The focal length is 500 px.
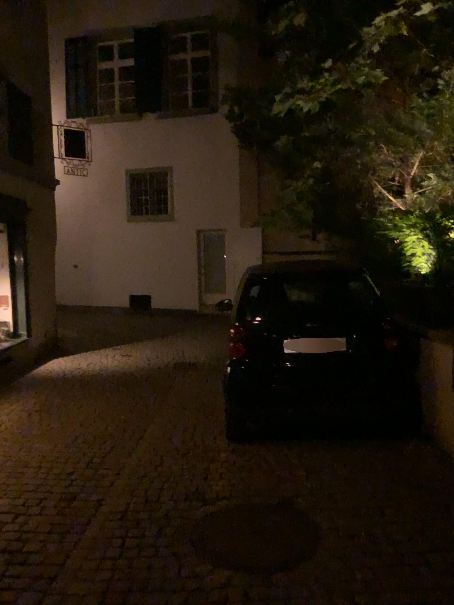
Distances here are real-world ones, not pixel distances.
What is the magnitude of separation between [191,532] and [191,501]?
1.24ft

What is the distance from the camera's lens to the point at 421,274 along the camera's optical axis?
4570 millimetres

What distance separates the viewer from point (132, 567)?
2.61m

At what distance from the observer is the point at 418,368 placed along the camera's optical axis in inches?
176

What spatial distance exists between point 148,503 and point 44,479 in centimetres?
90

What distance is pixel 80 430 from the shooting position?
4.70 metres

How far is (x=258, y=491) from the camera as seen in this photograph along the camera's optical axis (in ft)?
11.1

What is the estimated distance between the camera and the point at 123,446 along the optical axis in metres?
4.30

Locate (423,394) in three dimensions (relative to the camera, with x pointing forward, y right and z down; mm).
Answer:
(4336, 1700, 852)

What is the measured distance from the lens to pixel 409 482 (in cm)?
338

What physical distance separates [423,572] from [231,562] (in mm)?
943

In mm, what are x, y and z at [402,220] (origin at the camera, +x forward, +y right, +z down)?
(4512, 1578, -682)

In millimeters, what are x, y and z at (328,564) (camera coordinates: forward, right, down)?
(2549, 520, 1363)

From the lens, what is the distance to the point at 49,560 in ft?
8.84

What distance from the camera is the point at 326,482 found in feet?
11.3
